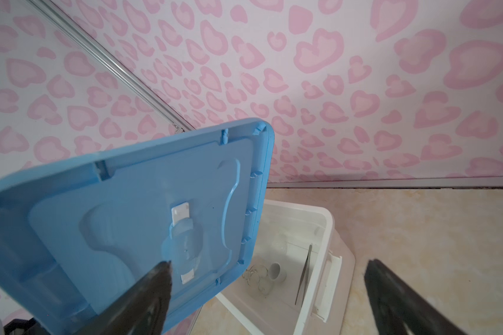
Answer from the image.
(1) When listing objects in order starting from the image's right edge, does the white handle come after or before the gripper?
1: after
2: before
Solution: 2: before
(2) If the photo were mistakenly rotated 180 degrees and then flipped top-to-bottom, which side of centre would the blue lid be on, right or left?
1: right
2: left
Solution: 1: right
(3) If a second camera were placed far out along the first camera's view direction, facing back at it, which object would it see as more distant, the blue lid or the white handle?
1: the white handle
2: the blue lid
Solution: 2: the blue lid
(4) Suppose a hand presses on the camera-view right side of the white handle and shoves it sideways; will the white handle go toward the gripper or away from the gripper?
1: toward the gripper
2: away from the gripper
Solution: 1: toward the gripper
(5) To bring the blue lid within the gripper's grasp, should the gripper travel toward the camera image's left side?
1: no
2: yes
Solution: 2: yes
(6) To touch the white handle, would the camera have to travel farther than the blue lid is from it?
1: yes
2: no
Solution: 1: yes
